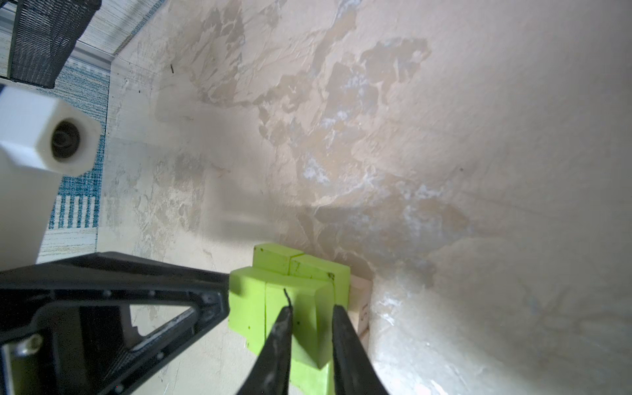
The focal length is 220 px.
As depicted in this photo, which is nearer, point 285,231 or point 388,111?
point 388,111

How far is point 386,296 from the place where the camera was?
0.392ft

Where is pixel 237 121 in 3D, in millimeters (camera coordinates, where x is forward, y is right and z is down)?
(205, -69, -63)

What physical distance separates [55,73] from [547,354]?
616 mm

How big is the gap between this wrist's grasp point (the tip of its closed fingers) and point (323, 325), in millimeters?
7

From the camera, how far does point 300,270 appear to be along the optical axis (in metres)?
0.116

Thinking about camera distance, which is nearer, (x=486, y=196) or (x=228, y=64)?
(x=486, y=196)

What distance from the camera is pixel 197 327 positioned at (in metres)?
0.108

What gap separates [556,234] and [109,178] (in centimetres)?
62.1

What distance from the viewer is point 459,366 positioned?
0.100m

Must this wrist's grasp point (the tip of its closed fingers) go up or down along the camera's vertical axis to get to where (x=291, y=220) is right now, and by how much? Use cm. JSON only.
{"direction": "up", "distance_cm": 3.3}

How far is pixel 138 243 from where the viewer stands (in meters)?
0.335

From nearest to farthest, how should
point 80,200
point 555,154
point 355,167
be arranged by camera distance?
point 555,154, point 355,167, point 80,200

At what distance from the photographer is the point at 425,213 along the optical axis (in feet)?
0.363

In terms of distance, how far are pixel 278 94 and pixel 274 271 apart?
12.5cm

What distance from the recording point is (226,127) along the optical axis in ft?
0.704

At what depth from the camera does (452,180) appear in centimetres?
10.5

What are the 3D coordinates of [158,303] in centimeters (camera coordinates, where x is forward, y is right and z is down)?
(10.1, -7.0, 4.6)

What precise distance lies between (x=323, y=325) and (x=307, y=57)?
0.518 feet

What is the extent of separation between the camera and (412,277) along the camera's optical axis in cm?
11.2

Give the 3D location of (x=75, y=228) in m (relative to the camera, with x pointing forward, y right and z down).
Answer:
(0.508, -0.540, 0.073)

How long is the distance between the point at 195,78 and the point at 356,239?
25.4cm

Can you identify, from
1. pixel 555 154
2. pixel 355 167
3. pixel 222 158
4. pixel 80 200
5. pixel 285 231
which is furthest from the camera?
pixel 80 200

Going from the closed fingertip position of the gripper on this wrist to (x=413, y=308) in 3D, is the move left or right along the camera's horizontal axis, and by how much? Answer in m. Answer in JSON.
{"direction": "right", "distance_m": 0.052}

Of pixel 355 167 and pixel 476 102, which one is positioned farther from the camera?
pixel 355 167

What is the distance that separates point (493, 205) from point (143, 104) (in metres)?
0.453

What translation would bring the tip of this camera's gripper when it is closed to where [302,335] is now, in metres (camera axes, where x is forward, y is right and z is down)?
(0.001, -0.003, 0.006)
